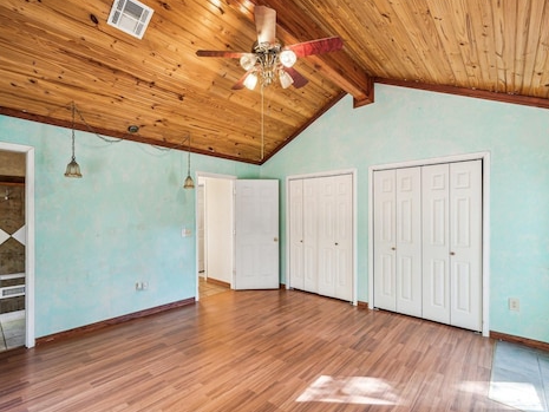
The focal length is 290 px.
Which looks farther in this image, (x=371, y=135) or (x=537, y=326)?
(x=371, y=135)

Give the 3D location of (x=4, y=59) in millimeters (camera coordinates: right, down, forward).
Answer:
(-2253, -1212, 2332)

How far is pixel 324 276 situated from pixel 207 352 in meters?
2.48

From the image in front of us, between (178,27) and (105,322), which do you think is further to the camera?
(105,322)

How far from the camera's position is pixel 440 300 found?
3.71 metres

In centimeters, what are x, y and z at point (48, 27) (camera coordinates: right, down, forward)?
(-176, -138, 221)

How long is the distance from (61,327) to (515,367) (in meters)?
4.55

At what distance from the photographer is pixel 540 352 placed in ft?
10.00

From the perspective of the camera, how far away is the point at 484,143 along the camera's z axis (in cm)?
350

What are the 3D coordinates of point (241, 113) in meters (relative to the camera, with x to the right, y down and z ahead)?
(-0.49, -1.29, 4.17)

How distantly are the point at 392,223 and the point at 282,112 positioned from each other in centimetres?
226

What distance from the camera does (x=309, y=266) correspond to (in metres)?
5.00

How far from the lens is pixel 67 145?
10.5 feet

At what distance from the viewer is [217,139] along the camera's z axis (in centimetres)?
455

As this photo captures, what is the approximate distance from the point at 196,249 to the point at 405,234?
3024 millimetres

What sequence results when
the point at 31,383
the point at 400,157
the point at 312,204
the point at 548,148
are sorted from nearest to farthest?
the point at 31,383
the point at 548,148
the point at 400,157
the point at 312,204

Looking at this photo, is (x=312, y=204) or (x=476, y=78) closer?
(x=476, y=78)

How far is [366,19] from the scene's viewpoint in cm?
260

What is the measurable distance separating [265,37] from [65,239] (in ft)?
9.66

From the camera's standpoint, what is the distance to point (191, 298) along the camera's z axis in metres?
4.43

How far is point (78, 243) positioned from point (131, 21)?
2.40m

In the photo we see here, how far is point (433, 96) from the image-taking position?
3.82 m

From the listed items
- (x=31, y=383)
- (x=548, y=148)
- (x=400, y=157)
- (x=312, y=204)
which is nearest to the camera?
(x=31, y=383)
